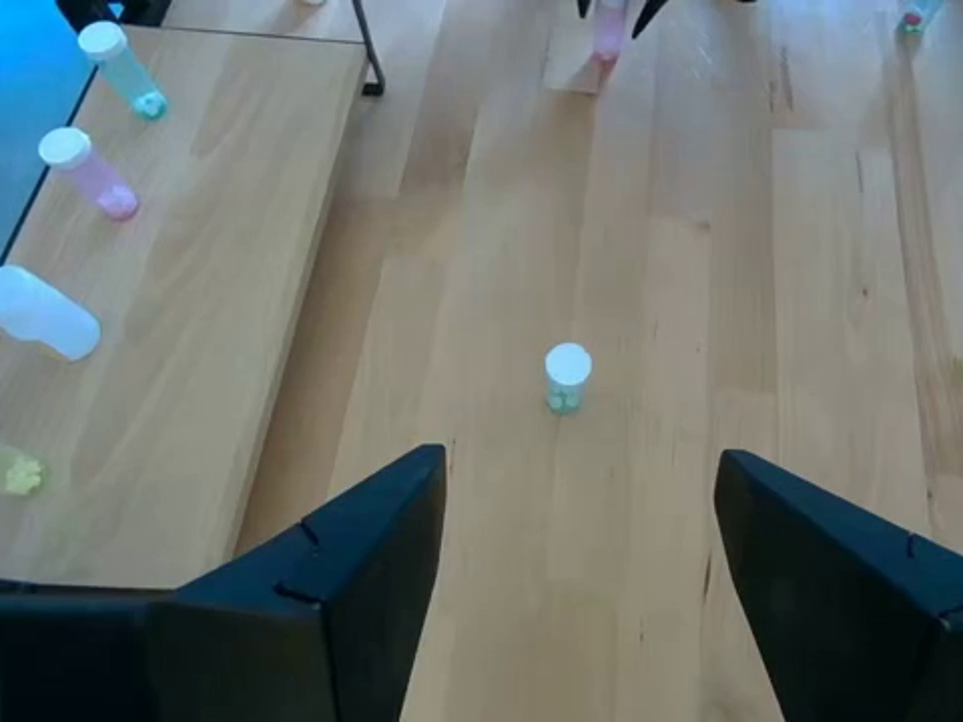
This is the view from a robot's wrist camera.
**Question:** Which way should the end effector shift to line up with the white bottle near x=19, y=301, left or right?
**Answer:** left

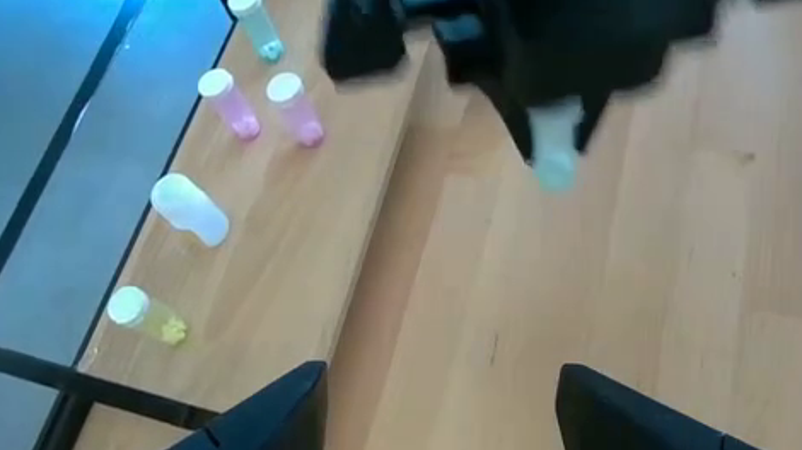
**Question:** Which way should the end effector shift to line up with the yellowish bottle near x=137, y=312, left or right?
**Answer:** left

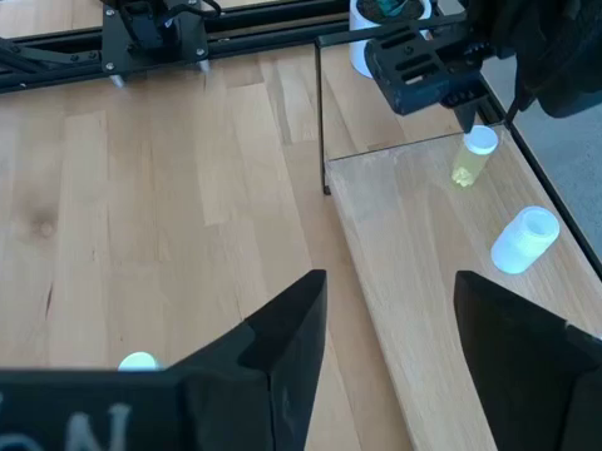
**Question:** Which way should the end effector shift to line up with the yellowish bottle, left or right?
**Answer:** right

